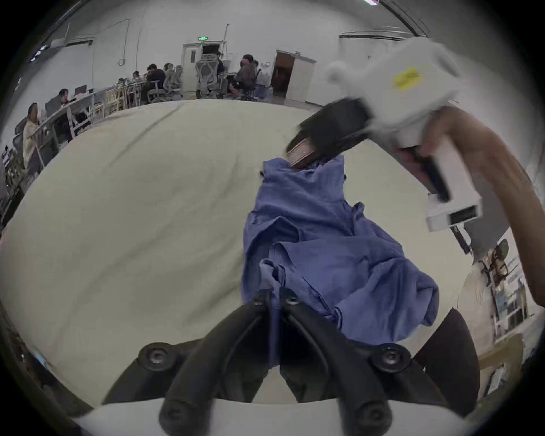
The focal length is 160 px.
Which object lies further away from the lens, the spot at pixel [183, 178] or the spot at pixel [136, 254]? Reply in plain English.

Given the spot at pixel [183, 178] and the spot at pixel [136, 254], the farther one from the lens is the spot at pixel [183, 178].

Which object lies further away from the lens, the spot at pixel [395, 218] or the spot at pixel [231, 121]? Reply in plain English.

Given the spot at pixel [395, 218] and the spot at pixel [231, 121], the farther one from the lens is the spot at pixel [231, 121].

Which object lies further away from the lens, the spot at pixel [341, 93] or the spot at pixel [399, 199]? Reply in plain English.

Given the spot at pixel [341, 93] and the spot at pixel [399, 199], the farther one from the lens is the spot at pixel [341, 93].

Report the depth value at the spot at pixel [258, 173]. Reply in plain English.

The camera is separated from the spot at pixel [258, 173] by 32.3 cm.

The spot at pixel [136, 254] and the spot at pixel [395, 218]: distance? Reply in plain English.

The Euclidean distance from the spot at pixel [136, 254] to the spot at pixel [395, 218] measures 51.1 cm.

